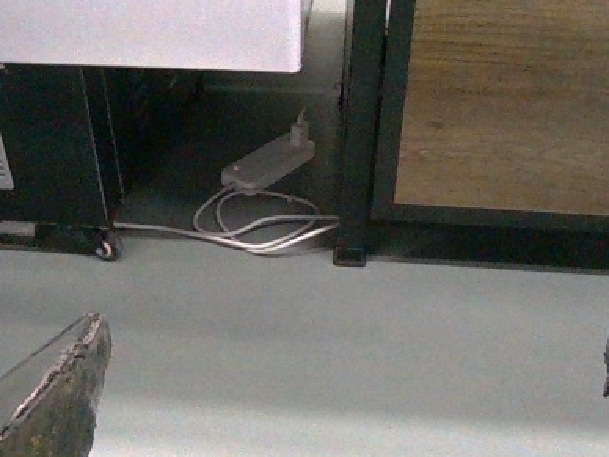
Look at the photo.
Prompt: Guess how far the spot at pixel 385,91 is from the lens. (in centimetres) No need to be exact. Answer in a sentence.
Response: The z-distance from the camera to the spot at pixel 385,91 is 85 centimetres.

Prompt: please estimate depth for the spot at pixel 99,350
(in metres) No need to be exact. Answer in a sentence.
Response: The distance between the lens and the spot at pixel 99,350 is 0.10 metres.

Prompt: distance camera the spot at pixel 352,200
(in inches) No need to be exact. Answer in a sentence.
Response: The distance between the lens and the spot at pixel 352,200 is 37 inches.

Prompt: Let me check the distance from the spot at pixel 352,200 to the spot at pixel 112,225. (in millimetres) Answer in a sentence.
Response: The distance from the spot at pixel 352,200 to the spot at pixel 112,225 is 386 millimetres.

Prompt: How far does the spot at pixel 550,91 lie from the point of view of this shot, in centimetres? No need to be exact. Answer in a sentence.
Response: The distance from the camera to the spot at pixel 550,91 is 84 centimetres.

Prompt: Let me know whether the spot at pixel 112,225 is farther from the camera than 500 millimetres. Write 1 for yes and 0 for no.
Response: 1

